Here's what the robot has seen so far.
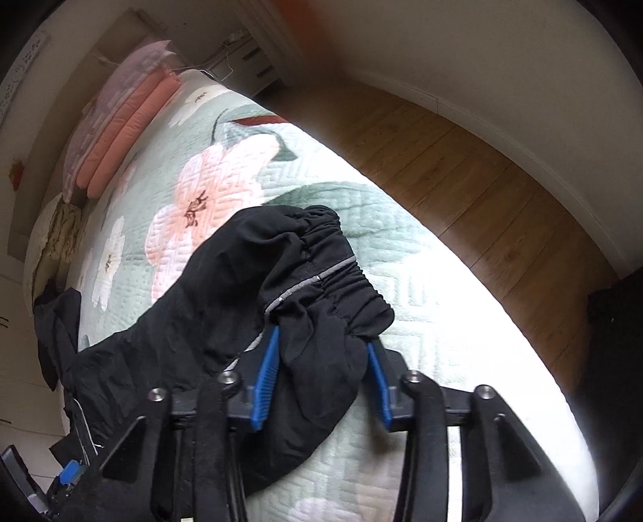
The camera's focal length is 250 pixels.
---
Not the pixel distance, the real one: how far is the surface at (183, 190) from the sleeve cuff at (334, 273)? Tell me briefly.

Approximately 252 millimeters.

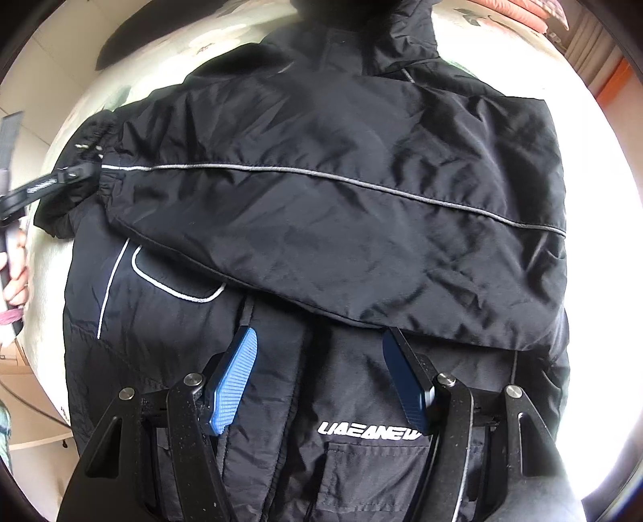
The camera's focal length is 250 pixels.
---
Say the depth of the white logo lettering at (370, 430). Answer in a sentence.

The camera is 145 millimeters from the white logo lettering at (370, 430).

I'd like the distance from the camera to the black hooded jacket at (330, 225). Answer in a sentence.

It's 150 millimeters away.

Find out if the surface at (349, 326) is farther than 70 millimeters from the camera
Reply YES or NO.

YES

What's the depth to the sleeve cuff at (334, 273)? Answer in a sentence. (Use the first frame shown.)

The sleeve cuff at (334, 273) sits about 115 millimeters away.

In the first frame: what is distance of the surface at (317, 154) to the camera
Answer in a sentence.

It's 192 millimeters away.

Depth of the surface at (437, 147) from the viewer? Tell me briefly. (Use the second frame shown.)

Somewhere near 154 millimeters.

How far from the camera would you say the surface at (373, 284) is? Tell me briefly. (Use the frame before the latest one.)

Close to 127 millimeters.

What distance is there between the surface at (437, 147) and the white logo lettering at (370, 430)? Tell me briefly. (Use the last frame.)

roughly 211 millimeters

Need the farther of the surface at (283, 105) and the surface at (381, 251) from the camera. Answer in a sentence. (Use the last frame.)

The surface at (283, 105) is further away.

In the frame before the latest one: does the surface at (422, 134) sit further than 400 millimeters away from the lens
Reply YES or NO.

YES

